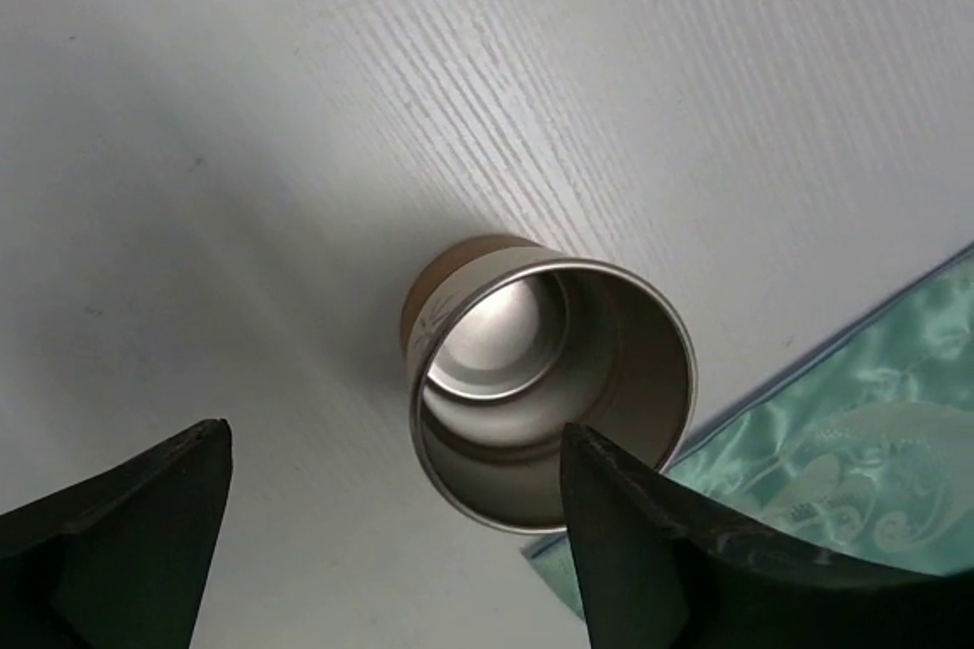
Suppose you drive the end effector forward by 13 centimeters. Would you still come up short of the cup @ [549, 382]? Format: JSON
Answer: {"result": false}
Is the cup @ [549, 382] sitting left or right of the fingertips? Format: JSON
Answer: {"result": "right"}
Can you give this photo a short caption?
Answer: Empty metal cup on a white surface
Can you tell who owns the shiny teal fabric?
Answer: No, I can't tell from the photo who owns the teal fabric.
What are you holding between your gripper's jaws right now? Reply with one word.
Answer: Nothing
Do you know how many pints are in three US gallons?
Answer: There are 24 US pints in three US gallons.
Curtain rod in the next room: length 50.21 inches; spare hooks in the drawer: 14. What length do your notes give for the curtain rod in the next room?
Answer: 50.21 inches
